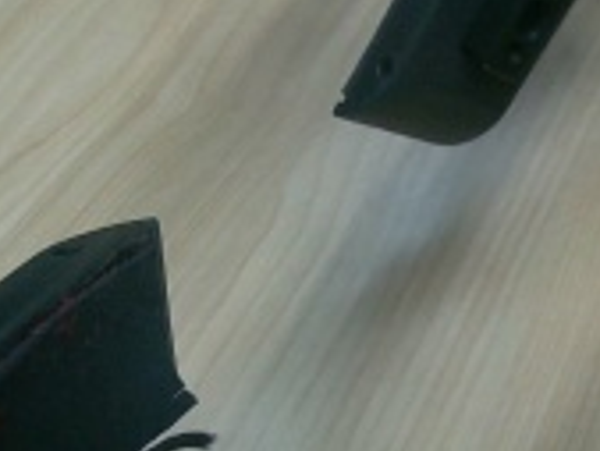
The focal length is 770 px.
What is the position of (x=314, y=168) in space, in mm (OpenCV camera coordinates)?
(6, -18, 250)

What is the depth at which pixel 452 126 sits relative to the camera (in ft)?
0.38

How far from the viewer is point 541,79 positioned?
9.57 inches

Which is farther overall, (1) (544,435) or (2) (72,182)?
(2) (72,182)

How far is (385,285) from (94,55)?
0.15 meters

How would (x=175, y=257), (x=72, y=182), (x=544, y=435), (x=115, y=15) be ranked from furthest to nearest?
(x=115, y=15)
(x=72, y=182)
(x=175, y=257)
(x=544, y=435)

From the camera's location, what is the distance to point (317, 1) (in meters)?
0.28

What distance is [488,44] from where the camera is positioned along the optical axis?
108mm

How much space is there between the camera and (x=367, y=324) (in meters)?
0.22

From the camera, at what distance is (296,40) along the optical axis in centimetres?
27.8

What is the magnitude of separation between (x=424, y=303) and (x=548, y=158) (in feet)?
0.20

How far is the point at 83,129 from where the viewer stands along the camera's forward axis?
0.28m

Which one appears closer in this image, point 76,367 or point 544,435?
point 76,367

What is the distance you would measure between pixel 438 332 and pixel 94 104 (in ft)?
0.49

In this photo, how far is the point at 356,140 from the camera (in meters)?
0.25

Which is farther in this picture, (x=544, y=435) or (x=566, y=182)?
(x=566, y=182)

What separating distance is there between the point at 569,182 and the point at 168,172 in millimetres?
129

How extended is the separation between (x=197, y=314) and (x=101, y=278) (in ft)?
0.51

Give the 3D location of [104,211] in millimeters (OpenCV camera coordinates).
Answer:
(-60, -4, 263)

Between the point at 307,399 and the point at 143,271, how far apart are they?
13.3 centimetres

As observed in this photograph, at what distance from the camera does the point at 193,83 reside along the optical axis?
28.1 cm

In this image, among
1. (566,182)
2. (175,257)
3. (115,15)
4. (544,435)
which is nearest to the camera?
(544,435)

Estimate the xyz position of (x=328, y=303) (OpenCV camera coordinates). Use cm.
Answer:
(0.9, 2.3, 22.6)
